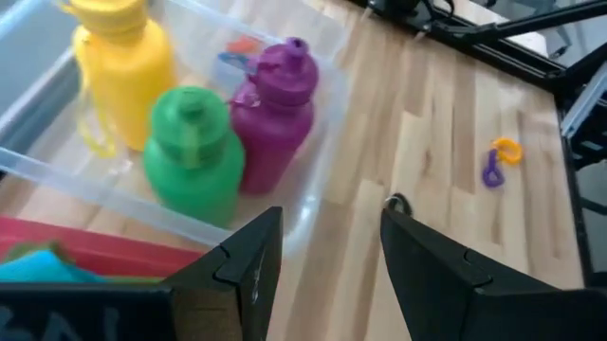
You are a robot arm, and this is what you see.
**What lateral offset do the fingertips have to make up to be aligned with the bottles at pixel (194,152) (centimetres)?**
7.4 centimetres left or so.

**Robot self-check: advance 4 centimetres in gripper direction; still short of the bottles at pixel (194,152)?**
yes

